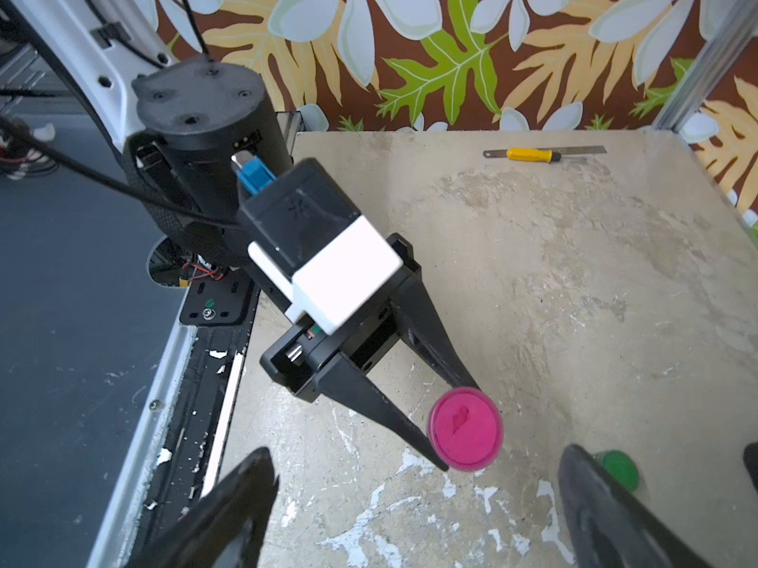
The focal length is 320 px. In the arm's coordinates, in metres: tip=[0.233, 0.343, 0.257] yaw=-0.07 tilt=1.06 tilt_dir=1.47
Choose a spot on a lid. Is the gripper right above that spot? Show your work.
Lid: pixel (466, 422)
Spot straight below the gripper: (400, 498)
Offset right in the image ≈ 0.025 m
Offset up in the image ≈ 0.021 m
Image right, in the arm's axes = (cos(yaw), sin(yaw)) = (cos(-0.07), sin(-0.07)) = (0.998, -0.070)
Image up, in the arm's axes = (-sin(yaw), cos(yaw)) = (0.070, 0.998)
Move = offset right · image right + offset up · image up = 0.025 · (0.998, -0.070) + 0.021 · (0.070, 0.998) = (0.026, 0.019) m
Target = tip + move = (0.233, 0.343) + (0.026, 0.019) = (0.259, 0.362) m
Distance to move = √(0.026² + 0.019²) = 0.032 m
Lined up (within 0.02 m)? 0.032 ≥ 0.02, so no
